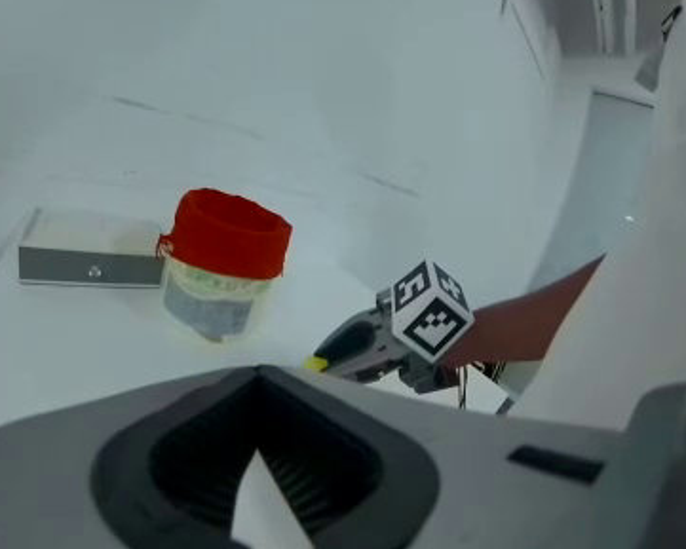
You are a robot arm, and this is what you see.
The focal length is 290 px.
The camera is separated from the surface at <173, 316> by 0.373 metres.
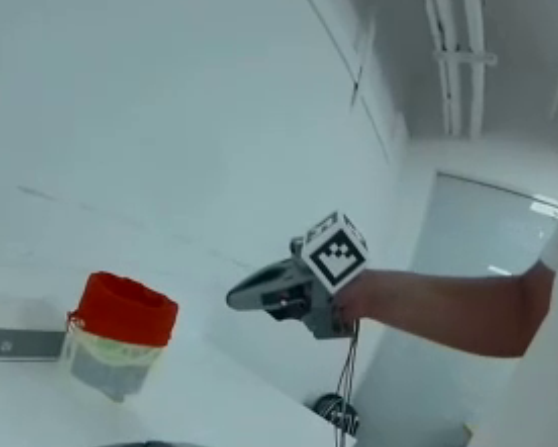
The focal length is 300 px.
The camera is separated from the surface at <193, 221> by 0.858 metres.
